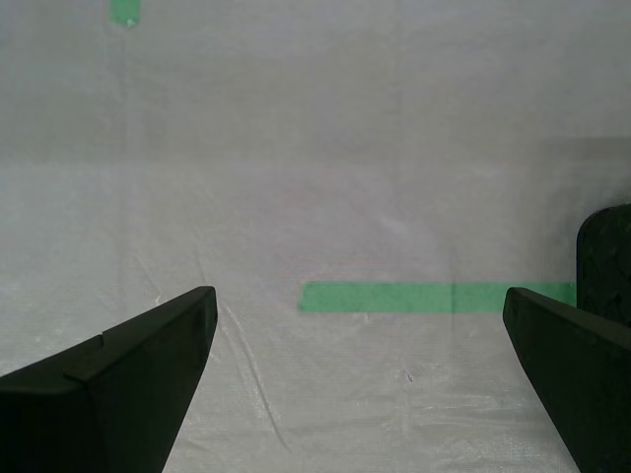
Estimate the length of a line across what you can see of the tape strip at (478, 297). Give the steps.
Actual size ≈ 17.4 cm
Edge pixels: (302, 297), (575, 298)
Size in pixels = sqrt((575 - 302)^2 + (298 - 297)^2) = 273 px
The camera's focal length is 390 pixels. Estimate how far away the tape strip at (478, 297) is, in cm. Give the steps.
Distance from the camera = focal length * actual size / size in pixels = 390 * 17.4 / 273 = 24.9 cm
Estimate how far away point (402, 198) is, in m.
0.24
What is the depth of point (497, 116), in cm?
24.3
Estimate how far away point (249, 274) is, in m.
0.24
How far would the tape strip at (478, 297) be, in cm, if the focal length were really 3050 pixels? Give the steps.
Distance from the camera = focal length * actual size / size in pixels = 3050 * 17.4 / 273 = 194.4 cm
